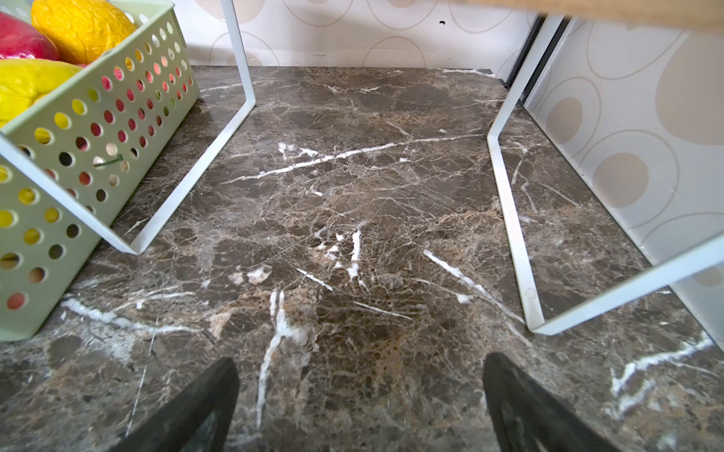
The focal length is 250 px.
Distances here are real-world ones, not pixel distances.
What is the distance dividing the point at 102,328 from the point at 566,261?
324 millimetres

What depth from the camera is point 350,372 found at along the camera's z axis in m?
0.148

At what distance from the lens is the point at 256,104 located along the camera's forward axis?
303 mm

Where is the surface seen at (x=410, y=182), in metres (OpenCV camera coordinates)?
(0.046, -0.037, 0.240)

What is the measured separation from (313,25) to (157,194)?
0.289 m

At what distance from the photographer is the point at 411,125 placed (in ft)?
0.967

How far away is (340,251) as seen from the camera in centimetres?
19.3

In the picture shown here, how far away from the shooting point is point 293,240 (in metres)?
0.198

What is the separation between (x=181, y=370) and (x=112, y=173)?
5.88 inches

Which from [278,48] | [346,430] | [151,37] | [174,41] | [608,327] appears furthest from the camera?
[278,48]

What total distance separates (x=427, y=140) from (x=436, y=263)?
0.477 feet

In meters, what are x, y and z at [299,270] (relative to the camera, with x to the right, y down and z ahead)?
(-0.045, 0.031, 0.183)

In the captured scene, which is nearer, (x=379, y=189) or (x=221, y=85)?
(x=379, y=189)

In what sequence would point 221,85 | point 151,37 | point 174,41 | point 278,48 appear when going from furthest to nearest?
point 278,48, point 221,85, point 174,41, point 151,37

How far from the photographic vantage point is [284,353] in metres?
0.152

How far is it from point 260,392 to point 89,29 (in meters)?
0.297

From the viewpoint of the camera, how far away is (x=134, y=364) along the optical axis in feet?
0.475

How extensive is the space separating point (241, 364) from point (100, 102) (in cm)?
19.5

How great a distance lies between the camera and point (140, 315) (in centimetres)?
16.0

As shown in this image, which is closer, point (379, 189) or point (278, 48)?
point (379, 189)

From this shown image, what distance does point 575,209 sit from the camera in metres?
0.230

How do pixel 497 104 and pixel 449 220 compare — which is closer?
pixel 449 220

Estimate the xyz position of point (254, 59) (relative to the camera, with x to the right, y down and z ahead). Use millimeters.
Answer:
(-159, -228, 373)
